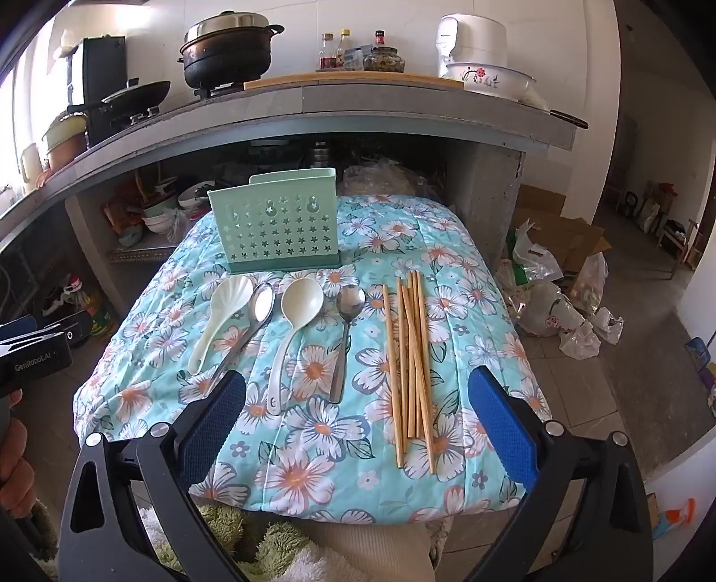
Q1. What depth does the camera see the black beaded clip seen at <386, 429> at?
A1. I'd need a view that shows the black beaded clip, and this one doesn't.

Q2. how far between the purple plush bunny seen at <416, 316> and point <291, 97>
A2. I can't tell, because I don't see any purple plush bunny.

Q3. camera to point <500, 342> longer than camera to the kitchen counter seen at <403, 96>? Yes or no?
A3. no

Q4. Give a pixel on a white ladle, and its distance along the optical axis in inches.
A4. <296, 314>, 13.4 in

Q5. What's the 3D distance the floral-cloth table seen at <322, 452> to point <244, 355>?
A5. 5.9 in

Q6. Point to the white shell-shaped spoon.
A6. <219, 309>

